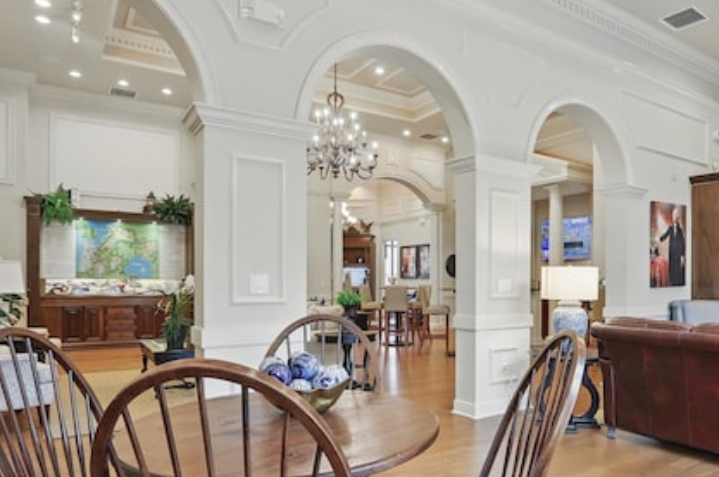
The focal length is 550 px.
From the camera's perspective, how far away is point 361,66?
7.40m

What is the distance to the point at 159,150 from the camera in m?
9.47

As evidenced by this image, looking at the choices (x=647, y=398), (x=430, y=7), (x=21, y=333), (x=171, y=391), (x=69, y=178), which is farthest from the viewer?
(x=69, y=178)

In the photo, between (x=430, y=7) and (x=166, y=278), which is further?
(x=166, y=278)

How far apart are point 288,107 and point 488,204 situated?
1800mm

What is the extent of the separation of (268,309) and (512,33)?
10.3 ft

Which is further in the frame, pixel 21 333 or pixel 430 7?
pixel 430 7

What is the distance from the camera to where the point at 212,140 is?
342 cm

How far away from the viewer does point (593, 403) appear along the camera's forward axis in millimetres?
3937

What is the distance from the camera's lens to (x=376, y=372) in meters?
2.29

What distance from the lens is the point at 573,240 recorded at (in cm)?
998

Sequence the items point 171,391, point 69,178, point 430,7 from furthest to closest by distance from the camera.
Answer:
1. point 69,178
2. point 171,391
3. point 430,7

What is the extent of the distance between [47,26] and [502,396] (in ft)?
20.7

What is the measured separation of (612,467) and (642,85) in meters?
4.26

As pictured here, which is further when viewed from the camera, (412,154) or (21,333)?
(412,154)

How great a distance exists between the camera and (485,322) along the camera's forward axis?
14.3ft

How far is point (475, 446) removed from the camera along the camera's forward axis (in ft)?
11.6

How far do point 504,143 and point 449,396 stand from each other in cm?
240

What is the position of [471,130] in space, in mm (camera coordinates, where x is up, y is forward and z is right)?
(868, 4427, 920)

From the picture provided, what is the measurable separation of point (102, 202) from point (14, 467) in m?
8.28

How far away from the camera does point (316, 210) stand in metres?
9.55

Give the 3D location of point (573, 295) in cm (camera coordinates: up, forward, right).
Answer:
(-44, 408, 168)

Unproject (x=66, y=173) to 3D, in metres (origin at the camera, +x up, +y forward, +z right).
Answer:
(0.92, 8.79, -4.25)
